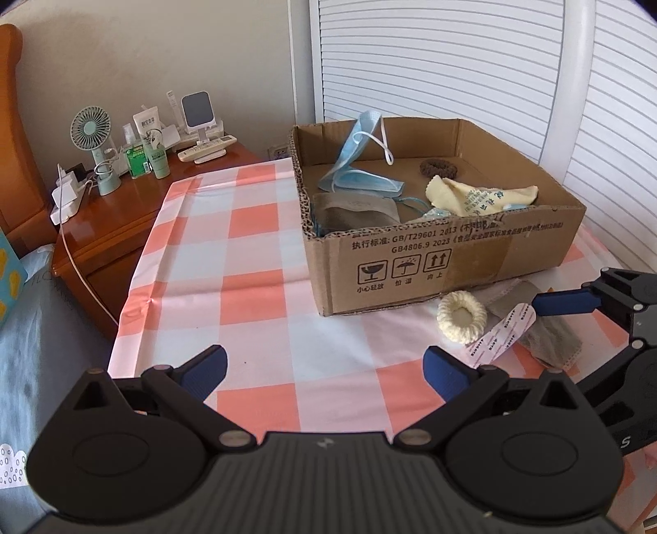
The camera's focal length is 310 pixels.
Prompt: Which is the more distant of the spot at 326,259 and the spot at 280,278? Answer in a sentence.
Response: The spot at 280,278 is farther.

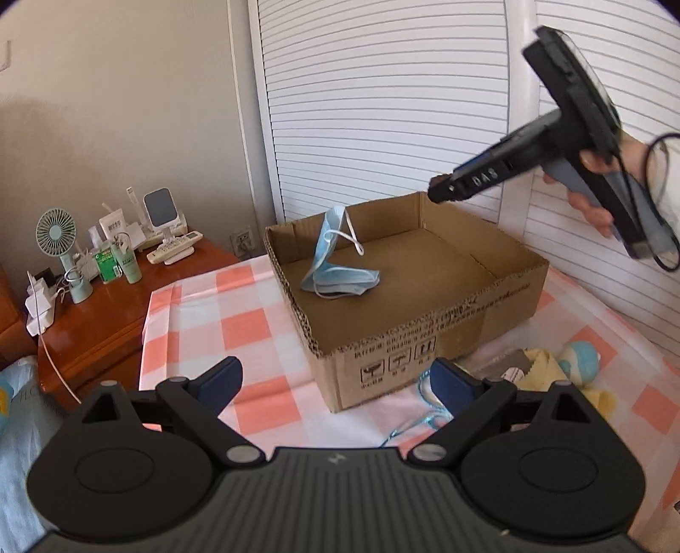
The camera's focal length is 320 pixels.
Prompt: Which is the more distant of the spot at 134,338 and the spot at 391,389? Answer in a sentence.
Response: The spot at 134,338 is farther.

